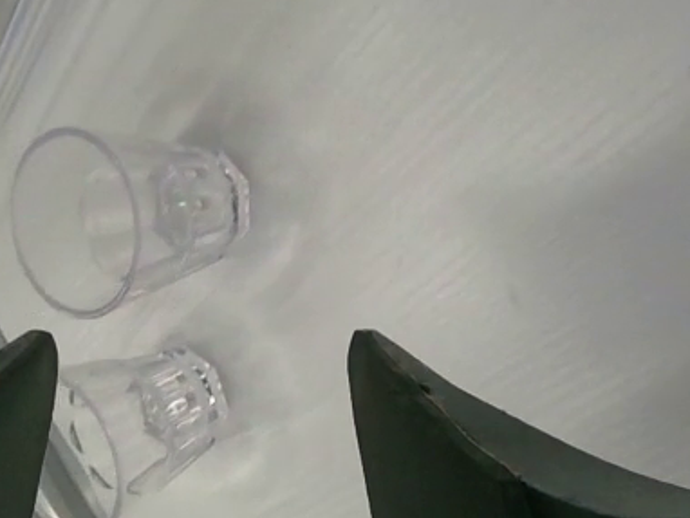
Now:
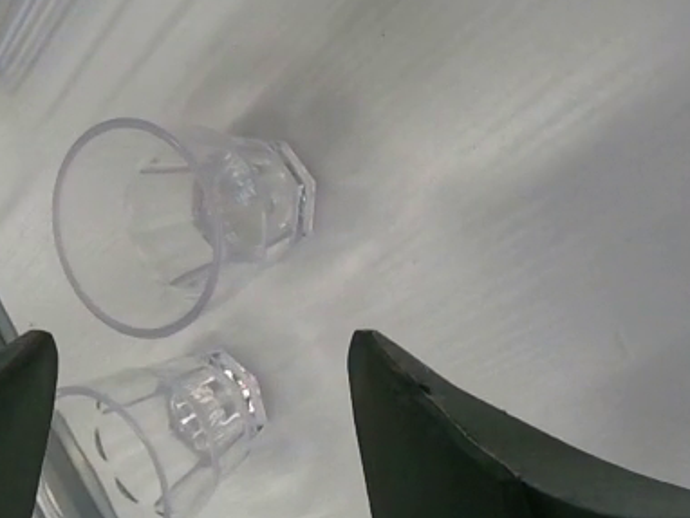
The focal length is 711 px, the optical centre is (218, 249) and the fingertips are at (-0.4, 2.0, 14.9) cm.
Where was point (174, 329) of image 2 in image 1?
[110, 308]
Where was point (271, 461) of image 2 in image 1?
[234, 446]
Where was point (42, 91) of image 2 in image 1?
[20, 127]
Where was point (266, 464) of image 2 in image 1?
[228, 449]
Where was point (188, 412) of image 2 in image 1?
[156, 403]
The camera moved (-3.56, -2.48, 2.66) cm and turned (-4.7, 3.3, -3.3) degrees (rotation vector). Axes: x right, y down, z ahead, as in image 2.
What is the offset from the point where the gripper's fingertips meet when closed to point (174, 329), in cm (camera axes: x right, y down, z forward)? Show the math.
Match in image 1: (110, 308)
Lens distortion: small
With the camera's turn undone = (110, 308) rotated by (4.7, -3.3, 3.3) degrees = (67, 242)
Parallax in x = 67 - 174 = -107 px
Pixels from centre = 67 - 218 = -151 px
Depth = (focal length * move right - pixels from centre * move ahead) / parallax = (711 * (-3.56) - (-151) * 2.66) / (-107) = (-2531.16 - (-401.66)) / (-107) = -2129.5 / (-107) = 19.9 cm
Right of the camera = (x - centre x) * depth / focal length = (174 - 218) * 19.9 / 711 = -1.2 cm
Down from the camera = (y - centre y) * depth / focal length = (329 - 249) * 19.9 / 711 = 2.2 cm
From the fingertips = (right, down, depth) - fingertips = (-1.2, 2.2, 19.9) - (-0.4, 2.0, 14.9) = (-0.8, 0.2, 5.0) cm
Between the fingers? no
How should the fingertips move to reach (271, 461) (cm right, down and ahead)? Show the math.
Match in image 1: (234, 446)
Lens distortion: small
With the camera's turn undone = (234, 446) rotated by (4.7, -3.3, 3.3) degrees = (184, 384)
Parallax in x = 184 - 271 = -87 px
Pixels from centre = 184 - 218 = -34 px
Depth = (focal length * move right - pixels from centre * move ahead) / parallax = (711 * (-3.56) - (-34) * 2.66) / (-87) = (-2531.16 - (-90.44)) / (-87) = -2440.72 / (-87) = 28.1 cm
Right of the camera = (x - centre x) * depth / focal length = (271 - 218) * 28.1 / 711 = 2.1 cm
Down from the camera = (y - centre y) * depth / focal length = (461 - 249) * 28.1 / 711 = 8.4 cm
From the fingertips = (right, down, depth) - fingertips = (2.1, 8.4, 28.1) - (-0.4, 2.0, 14.9) = (2.5, 6.4, 13.2) cm
Between the fingers? no
